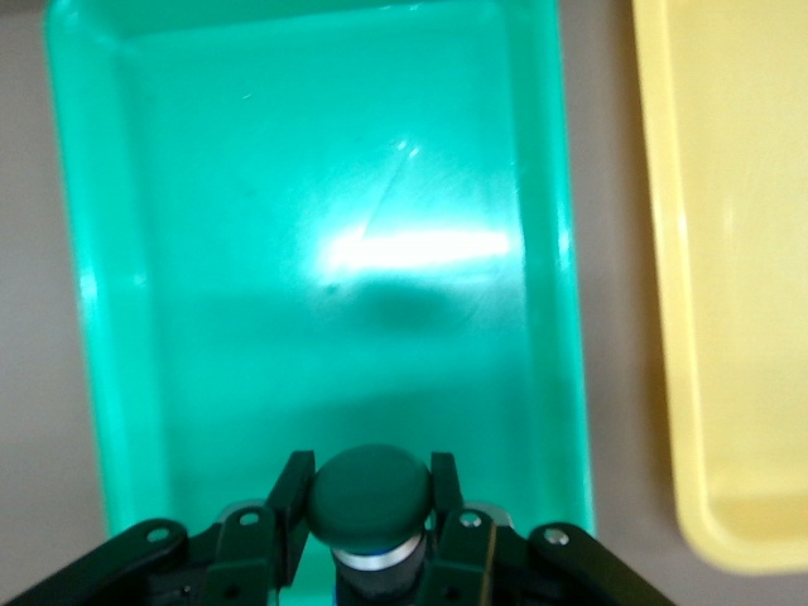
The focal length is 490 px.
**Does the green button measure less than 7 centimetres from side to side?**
yes

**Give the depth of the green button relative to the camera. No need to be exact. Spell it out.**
thirteen centimetres

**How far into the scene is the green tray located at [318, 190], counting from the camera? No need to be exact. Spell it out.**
twenty-six centimetres

